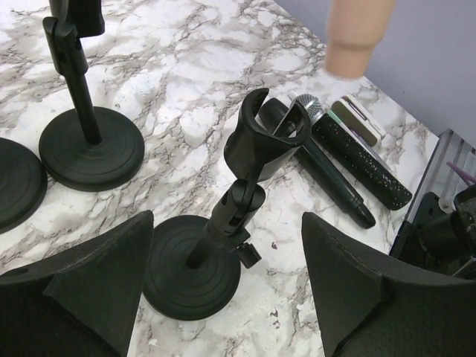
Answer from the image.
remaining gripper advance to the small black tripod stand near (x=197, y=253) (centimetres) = 4.4
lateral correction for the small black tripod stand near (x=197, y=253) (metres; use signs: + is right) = -0.034
